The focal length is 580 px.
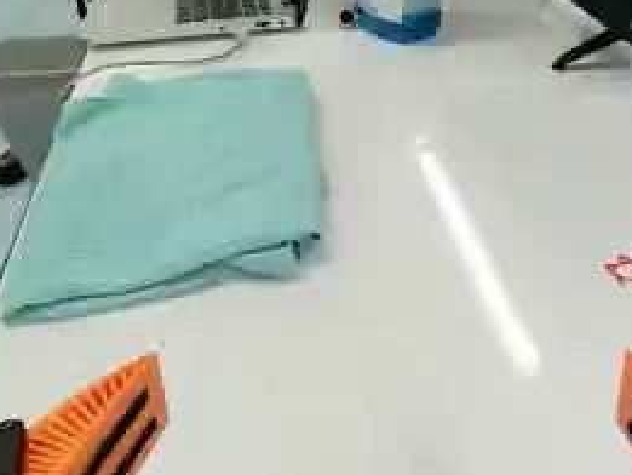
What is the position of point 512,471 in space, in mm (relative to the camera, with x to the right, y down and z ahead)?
(80, 96, 228)

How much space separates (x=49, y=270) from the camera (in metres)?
0.346

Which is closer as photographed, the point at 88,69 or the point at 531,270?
the point at 531,270

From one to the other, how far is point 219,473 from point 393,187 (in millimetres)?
224

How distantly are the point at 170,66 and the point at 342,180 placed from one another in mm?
263

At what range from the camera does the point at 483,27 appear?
622mm

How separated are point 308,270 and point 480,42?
1.244ft

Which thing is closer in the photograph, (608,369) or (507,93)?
(608,369)

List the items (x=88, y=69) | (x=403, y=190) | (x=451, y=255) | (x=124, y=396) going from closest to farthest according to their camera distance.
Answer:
(x=124, y=396) < (x=451, y=255) < (x=403, y=190) < (x=88, y=69)

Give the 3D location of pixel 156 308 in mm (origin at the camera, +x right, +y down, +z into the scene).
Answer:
(-85, 39, 323)

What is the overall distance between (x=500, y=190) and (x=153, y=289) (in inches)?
9.05

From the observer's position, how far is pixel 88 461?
14.5 centimetres

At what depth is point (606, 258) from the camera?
0.327 meters

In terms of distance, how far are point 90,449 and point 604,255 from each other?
29.4cm

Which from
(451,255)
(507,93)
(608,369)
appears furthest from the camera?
(507,93)

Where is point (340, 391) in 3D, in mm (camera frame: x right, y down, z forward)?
(12, 72, 269)

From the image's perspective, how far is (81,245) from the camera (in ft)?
1.184

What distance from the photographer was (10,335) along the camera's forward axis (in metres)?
0.318

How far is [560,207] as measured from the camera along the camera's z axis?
367 mm

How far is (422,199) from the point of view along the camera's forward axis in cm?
38.3

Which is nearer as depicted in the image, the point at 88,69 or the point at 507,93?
the point at 507,93

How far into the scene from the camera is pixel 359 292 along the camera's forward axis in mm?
321

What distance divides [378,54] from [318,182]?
0.242 meters
